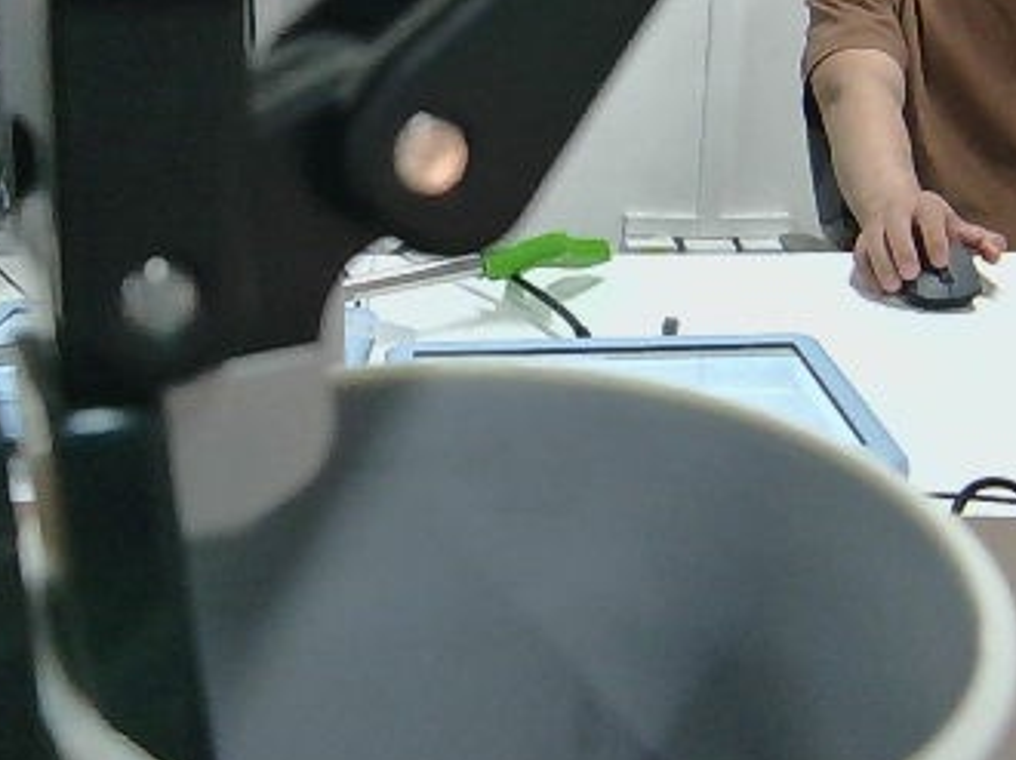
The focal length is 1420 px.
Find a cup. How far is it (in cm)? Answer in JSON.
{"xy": [614, 693], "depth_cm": 15.9}
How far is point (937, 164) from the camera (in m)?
1.61
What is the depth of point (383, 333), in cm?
106.5
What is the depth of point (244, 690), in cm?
15.4
